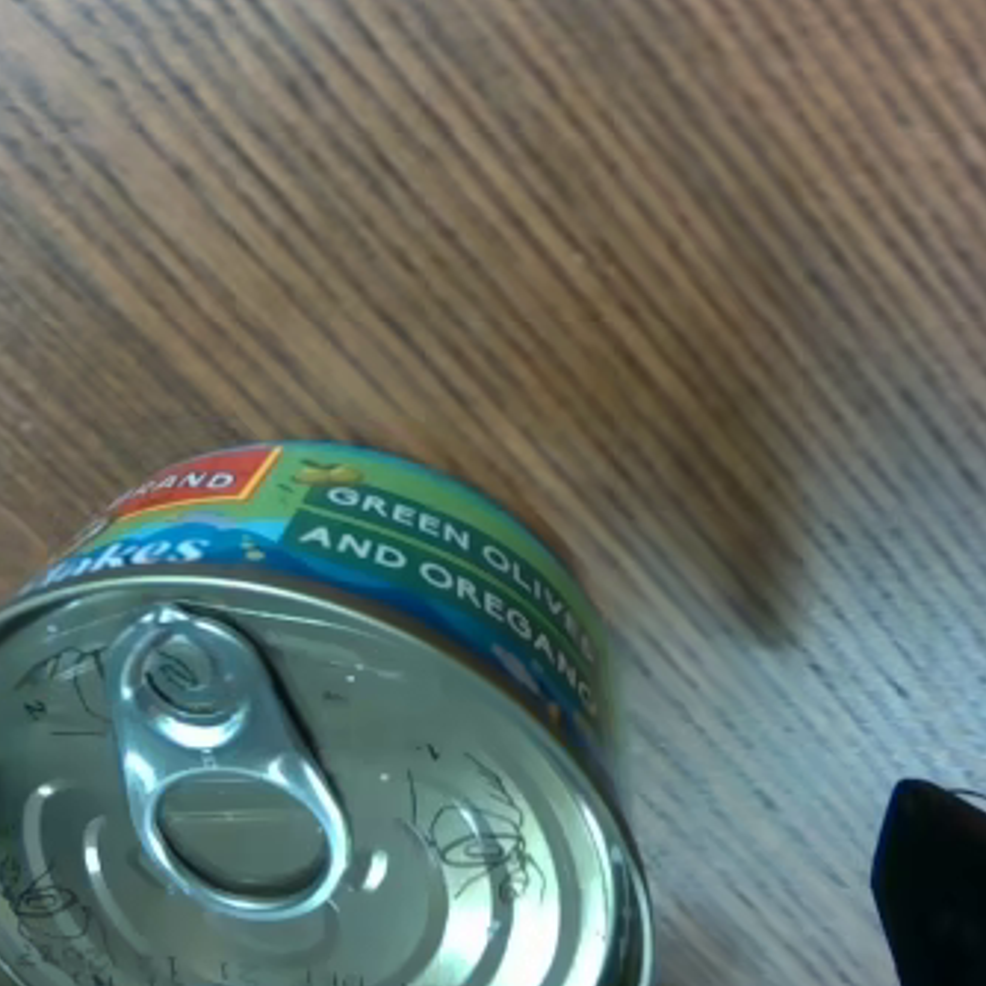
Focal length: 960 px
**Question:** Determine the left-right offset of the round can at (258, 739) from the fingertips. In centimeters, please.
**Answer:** Left 1.5 cm

